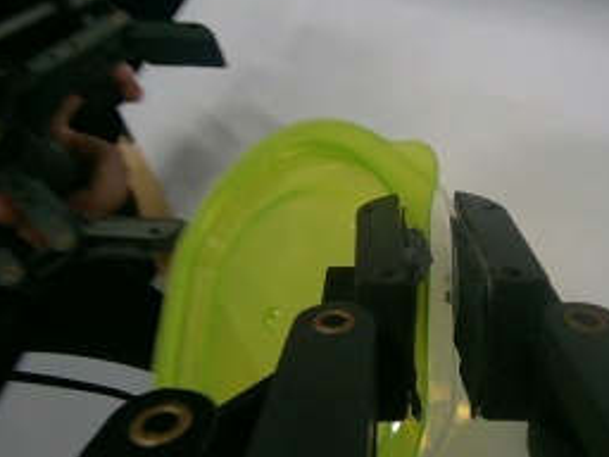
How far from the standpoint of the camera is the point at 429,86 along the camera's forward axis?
8.33 inches

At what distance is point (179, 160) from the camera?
35.7cm

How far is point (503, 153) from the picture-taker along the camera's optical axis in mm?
174

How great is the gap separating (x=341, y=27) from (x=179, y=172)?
0.144 meters

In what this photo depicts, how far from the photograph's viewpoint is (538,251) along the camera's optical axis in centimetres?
15.3

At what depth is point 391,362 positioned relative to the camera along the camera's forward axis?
0.250ft

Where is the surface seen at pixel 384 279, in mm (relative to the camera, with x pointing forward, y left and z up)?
(76, -12, -8)

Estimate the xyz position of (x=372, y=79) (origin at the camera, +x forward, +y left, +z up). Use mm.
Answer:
(241, -32, 71)

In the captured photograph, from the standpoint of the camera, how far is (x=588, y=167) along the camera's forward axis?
149 millimetres

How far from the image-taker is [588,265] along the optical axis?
0.459 feet

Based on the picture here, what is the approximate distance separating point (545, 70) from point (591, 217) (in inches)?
2.38

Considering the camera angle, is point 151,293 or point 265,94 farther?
point 151,293

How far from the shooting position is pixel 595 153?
14.9cm

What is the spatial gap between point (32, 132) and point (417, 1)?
0.611 ft

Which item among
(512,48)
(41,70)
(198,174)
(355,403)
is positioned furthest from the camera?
(198,174)

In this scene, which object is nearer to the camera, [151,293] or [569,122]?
[569,122]

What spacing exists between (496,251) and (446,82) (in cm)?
14.4
